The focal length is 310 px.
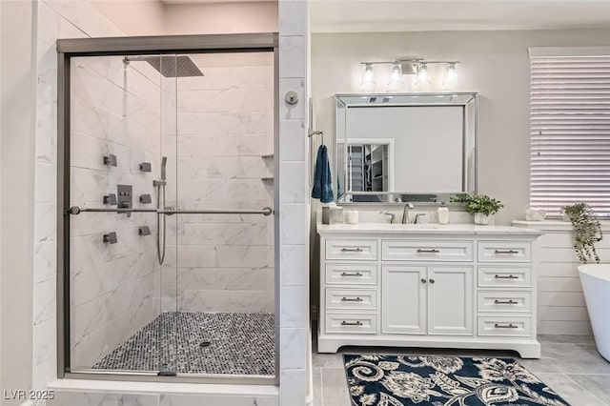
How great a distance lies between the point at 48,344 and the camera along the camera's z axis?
1.59 metres

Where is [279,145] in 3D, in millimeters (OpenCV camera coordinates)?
(-123, -280, 1521)

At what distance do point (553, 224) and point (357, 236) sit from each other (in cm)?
166

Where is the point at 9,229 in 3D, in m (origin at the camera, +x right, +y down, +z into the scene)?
(-1.34, 0.12, 1.42)

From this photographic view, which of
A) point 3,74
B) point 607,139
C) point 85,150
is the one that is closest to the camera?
point 3,74

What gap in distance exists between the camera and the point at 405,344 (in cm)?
221

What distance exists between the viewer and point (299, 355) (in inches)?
59.6

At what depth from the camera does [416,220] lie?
8.92 ft

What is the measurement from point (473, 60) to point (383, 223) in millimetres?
1617

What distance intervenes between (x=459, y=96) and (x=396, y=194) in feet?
3.29

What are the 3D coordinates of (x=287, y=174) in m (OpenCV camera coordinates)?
(-0.09, -0.14, 1.51)

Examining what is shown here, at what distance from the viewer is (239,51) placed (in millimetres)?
1619

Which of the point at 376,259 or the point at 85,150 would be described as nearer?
the point at 85,150

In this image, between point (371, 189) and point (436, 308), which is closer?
point (436, 308)

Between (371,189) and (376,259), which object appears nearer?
(376,259)

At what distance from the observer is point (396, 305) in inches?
87.9

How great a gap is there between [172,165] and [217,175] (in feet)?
0.95

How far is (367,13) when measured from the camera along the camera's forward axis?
8.28ft

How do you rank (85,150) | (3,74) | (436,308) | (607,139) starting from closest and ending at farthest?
(3,74), (85,150), (436,308), (607,139)

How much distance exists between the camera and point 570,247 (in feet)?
8.35

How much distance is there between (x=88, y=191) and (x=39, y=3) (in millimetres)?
939

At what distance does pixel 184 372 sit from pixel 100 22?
7.03 ft

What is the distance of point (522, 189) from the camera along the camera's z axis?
272 centimetres
